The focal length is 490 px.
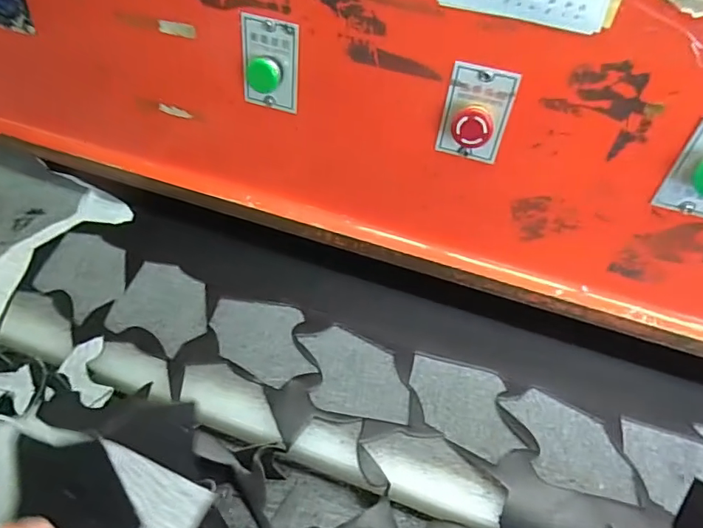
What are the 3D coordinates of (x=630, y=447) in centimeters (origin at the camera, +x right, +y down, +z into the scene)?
(28.3, 18.5, 50.1)

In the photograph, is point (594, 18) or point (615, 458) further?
point (615, 458)

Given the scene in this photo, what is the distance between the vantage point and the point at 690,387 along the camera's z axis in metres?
0.603

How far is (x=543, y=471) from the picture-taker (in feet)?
1.548

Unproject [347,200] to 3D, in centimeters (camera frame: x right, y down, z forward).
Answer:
(-0.5, -7.5, 58.1)

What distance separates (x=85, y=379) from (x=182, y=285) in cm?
14.7

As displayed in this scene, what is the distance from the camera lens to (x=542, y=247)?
0.538 metres

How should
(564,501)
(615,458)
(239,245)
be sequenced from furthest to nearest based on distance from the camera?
1. (239,245)
2. (615,458)
3. (564,501)

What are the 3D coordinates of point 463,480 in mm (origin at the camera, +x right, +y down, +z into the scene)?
(104, 201, 460)

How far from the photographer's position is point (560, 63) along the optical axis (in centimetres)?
41.9

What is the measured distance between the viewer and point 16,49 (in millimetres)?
589

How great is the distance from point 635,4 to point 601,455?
40.6 cm

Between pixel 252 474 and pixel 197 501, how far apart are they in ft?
0.258

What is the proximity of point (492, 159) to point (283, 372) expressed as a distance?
1.003 ft

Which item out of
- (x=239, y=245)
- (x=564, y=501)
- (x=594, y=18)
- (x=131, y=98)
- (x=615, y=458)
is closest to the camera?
(x=594, y=18)

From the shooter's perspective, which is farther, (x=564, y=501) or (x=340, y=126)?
(x=340, y=126)

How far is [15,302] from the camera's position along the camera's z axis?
54.6 centimetres

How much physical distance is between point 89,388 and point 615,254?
0.562m

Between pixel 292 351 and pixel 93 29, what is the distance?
0.410 m

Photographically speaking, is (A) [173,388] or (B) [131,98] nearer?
(A) [173,388]

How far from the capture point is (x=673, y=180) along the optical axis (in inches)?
17.71

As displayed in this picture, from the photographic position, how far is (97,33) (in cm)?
53.5

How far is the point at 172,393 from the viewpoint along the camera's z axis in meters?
0.493
